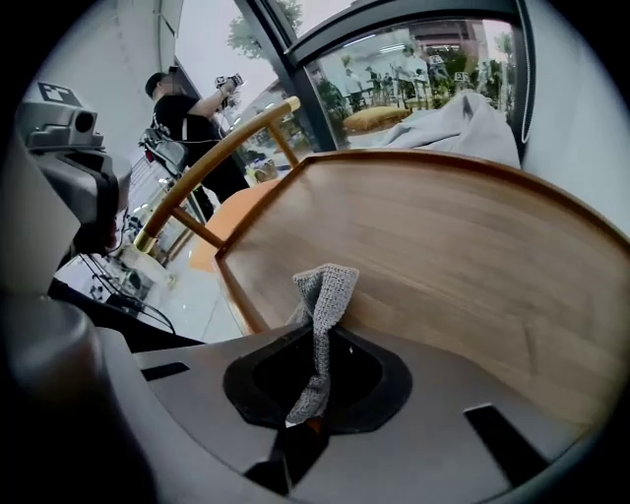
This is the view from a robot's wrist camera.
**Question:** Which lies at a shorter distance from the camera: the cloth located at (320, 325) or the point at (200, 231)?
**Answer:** The cloth located at (320, 325).

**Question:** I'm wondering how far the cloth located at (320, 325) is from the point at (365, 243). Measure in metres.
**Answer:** 0.083 m.

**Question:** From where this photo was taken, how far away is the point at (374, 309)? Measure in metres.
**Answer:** 0.103 m.

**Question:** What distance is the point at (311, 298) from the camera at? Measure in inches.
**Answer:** 4.1 in.

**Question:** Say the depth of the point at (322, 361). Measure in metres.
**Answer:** 0.089 m.

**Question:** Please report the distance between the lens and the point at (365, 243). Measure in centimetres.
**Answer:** 13.6 cm.

